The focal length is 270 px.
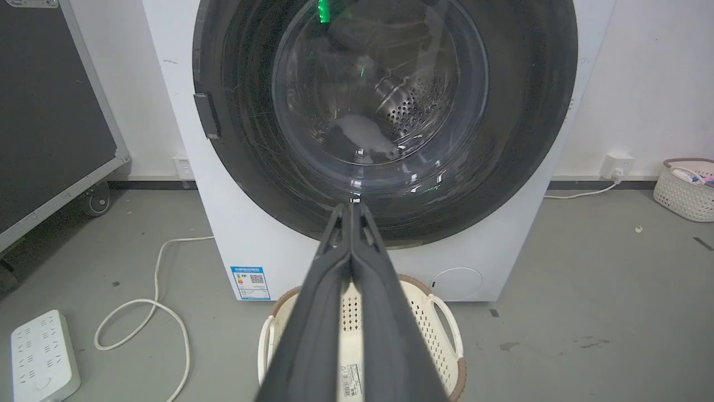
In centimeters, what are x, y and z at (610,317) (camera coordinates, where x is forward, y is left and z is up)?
(62.3, -61.2, -29.6)

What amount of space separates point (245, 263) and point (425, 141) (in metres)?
0.439

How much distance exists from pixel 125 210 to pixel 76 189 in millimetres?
199

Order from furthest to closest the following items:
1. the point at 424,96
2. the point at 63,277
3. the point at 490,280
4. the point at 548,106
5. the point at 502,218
the point at 63,277
the point at 490,280
the point at 502,218
the point at 424,96
the point at 548,106

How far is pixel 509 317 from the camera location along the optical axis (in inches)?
24.96

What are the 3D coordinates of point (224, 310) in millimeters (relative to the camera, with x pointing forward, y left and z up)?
(653, 319, -281)

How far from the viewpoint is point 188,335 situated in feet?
1.966

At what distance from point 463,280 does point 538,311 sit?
231 mm

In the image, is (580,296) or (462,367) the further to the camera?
(580,296)

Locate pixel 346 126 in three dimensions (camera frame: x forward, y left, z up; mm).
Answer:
(465, 16, 116)

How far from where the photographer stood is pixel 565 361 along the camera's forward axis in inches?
21.39

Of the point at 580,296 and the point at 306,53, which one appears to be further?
the point at 580,296

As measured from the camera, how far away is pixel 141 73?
90.2 cm

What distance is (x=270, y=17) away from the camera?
336 millimetres

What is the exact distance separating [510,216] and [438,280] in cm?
20.6

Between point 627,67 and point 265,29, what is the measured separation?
1.180 m

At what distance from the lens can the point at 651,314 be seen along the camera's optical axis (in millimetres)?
623

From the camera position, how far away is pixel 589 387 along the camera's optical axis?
49.9cm

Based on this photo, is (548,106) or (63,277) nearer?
(548,106)

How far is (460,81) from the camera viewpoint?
413mm

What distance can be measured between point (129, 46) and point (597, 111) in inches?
64.11

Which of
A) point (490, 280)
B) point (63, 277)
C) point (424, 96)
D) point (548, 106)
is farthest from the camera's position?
point (63, 277)

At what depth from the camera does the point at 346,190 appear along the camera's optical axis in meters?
0.478
